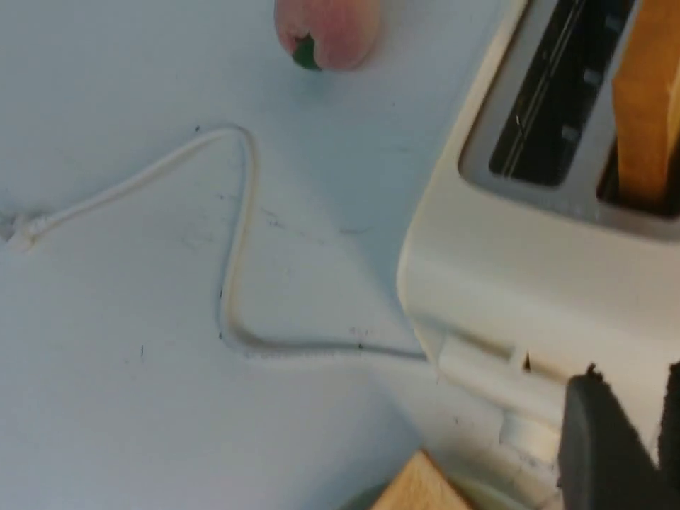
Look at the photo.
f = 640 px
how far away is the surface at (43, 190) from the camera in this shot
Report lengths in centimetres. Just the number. 58.7
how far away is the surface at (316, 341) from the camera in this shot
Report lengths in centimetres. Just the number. 43.2
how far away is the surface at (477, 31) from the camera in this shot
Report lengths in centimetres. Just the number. 49.0
